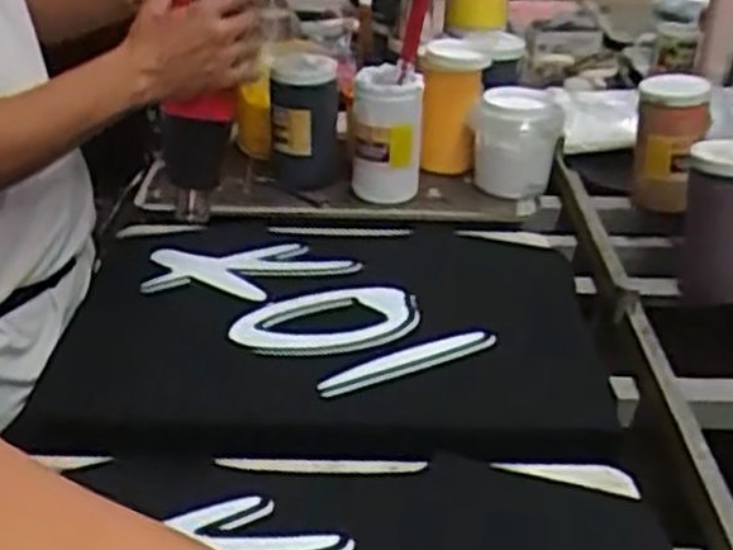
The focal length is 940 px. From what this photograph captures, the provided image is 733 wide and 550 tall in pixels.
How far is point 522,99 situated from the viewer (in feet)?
4.404

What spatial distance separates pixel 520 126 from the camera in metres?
1.256

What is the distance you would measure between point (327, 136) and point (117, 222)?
30.6 cm

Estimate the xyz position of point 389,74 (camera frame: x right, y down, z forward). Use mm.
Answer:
(30, -261, 1217)

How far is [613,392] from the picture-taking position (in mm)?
986

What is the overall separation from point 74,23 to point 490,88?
590mm

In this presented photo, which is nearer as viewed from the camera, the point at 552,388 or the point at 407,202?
the point at 552,388

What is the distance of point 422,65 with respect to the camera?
50.25 inches

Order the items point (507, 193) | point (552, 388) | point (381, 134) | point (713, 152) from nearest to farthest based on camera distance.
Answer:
point (552, 388) < point (713, 152) < point (381, 134) < point (507, 193)

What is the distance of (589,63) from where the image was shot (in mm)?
2084

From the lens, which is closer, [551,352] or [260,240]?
[551,352]

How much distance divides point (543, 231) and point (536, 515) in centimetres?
55.8

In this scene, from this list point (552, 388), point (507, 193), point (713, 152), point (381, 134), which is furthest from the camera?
point (507, 193)

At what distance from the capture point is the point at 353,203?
1.275m

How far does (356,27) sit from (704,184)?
32.30 inches

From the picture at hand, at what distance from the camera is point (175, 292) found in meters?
1.057

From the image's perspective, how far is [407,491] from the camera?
2.714 ft

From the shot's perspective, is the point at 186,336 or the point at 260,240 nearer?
the point at 186,336

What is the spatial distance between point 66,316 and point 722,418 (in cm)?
71.7

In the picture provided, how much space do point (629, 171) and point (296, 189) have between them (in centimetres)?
54.0

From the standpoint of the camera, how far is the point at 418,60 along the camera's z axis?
4.280 feet

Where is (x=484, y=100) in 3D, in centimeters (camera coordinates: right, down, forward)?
(16.4, -24.3, 130.7)

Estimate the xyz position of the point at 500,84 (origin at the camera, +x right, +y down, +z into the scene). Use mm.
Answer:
(198, -281, 1383)
